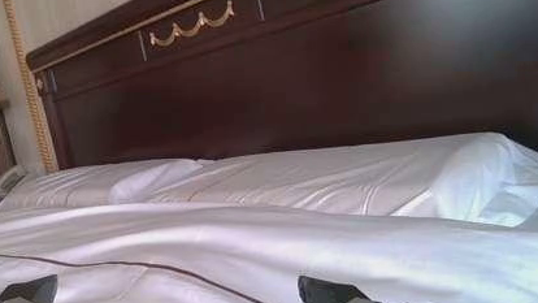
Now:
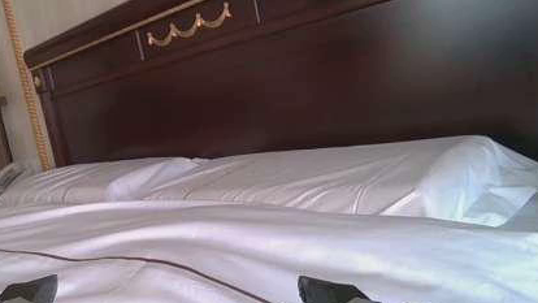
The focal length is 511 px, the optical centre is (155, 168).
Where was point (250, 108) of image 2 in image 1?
[254, 108]
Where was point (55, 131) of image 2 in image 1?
[58, 134]
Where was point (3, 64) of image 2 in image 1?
[5, 66]
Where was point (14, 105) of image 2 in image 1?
[17, 108]
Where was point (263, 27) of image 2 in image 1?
[267, 25]
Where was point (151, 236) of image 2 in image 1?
[154, 239]
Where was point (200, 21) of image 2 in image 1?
[203, 20]
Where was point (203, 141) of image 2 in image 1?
[207, 141]
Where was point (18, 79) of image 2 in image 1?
[21, 82]
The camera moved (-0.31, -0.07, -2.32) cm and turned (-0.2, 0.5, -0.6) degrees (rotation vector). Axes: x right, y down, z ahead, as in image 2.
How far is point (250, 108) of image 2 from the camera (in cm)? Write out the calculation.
Same point in image 1: (254, 108)
Lens distortion: small
Corrected for the turn = (254, 108) rotated by (0.2, -0.5, 0.6) degrees = (250, 107)
Parallax in y = 107 - 108 = -1 px, too small to triangulate
Depth by eye: about 138.9 cm
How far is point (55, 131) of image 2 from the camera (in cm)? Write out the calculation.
Same point in image 1: (58, 134)
Lens distortion: small
Corrected for the turn = (58, 134) rotated by (0.2, -0.5, 0.6) degrees = (54, 131)
Parallax in x = 54 - 55 = -1 px, too small to triangulate
Depth by eye: about 218.3 cm
